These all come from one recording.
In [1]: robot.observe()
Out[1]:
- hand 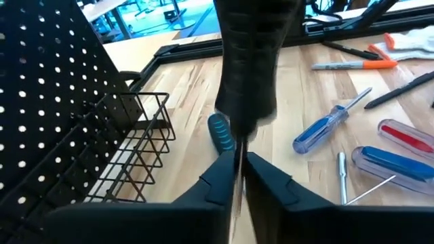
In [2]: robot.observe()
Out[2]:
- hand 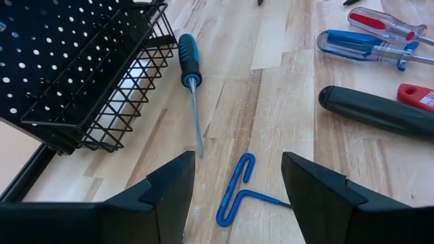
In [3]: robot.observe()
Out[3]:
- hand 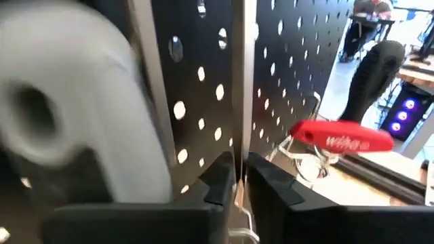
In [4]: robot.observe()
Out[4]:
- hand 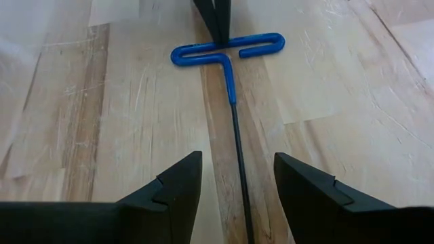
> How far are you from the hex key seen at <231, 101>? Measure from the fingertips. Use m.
0.042m
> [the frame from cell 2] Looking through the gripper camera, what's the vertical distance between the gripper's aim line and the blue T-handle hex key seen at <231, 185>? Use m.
0.083m down
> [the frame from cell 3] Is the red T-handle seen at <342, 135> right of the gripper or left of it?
Right
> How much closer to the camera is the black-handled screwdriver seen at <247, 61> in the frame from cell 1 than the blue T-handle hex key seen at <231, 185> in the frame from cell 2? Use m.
0.153m
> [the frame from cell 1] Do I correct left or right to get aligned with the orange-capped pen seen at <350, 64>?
Right
